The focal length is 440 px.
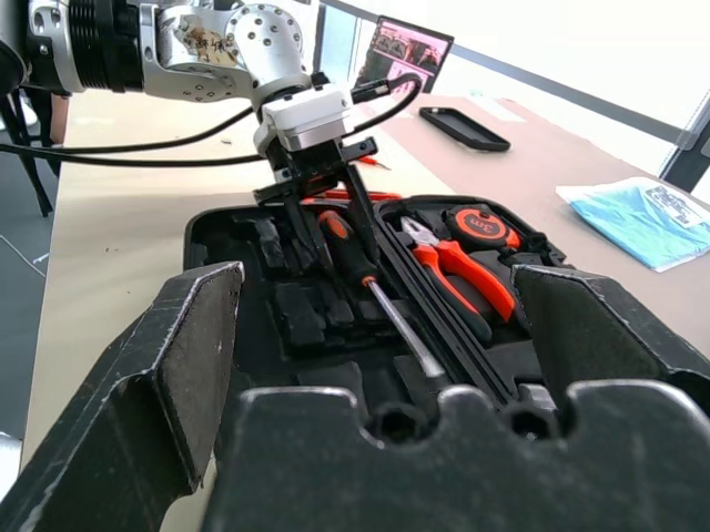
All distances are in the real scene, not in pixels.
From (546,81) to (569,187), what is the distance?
0.600 metres

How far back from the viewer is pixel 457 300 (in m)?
0.273

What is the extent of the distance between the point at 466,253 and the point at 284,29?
21.2 centimetres

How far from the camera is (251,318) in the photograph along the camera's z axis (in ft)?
0.867

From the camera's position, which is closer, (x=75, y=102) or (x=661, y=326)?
(x=661, y=326)

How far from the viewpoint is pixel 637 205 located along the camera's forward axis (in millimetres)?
509

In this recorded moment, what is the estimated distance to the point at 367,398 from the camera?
0.219 meters

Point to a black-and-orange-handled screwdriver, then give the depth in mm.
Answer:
(353, 256), 302 mm

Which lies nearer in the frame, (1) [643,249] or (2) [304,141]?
(2) [304,141]

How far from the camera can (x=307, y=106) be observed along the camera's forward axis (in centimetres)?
24.6

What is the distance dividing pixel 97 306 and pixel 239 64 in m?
0.183

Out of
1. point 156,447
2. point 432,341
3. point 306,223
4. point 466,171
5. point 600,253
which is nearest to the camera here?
point 156,447

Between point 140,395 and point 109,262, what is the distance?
11.12 inches

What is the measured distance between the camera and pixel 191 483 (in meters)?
0.067

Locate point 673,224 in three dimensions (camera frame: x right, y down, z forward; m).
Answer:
(0.361, -0.039, 0.490)

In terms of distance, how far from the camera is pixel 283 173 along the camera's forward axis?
0.301m

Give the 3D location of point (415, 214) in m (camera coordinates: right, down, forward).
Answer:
(0.055, -0.039, 0.382)

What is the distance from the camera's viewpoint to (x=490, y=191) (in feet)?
1.690
